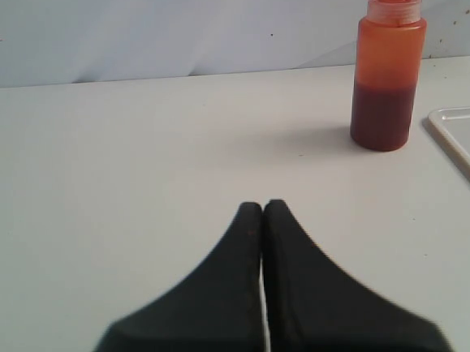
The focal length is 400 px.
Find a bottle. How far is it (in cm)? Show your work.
Pixel: (388, 76)
Edges: (357, 52), (419, 61)
Size in pixels = sqrt((419 - 357)^2 + (61 - 52)^2) = 63 px
True size: about 6.4 cm
Depth = focal length * true size / size in pixels = 400 * 6.4 / 63 = 40.6 cm
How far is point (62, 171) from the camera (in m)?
0.46
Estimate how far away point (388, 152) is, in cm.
46.0
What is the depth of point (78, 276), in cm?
33.1
